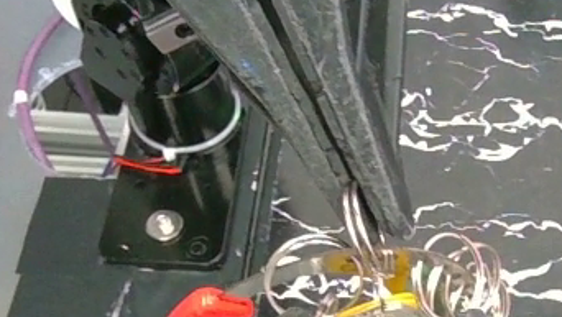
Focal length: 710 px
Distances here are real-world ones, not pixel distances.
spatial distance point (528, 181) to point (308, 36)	30.9 centimetres
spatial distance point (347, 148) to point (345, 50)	2.1 centimetres
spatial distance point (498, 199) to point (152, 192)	20.4 centimetres
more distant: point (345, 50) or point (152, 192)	point (152, 192)
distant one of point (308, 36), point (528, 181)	point (528, 181)
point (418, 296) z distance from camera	16.6 centimetres
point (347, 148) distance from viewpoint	15.5 centimetres
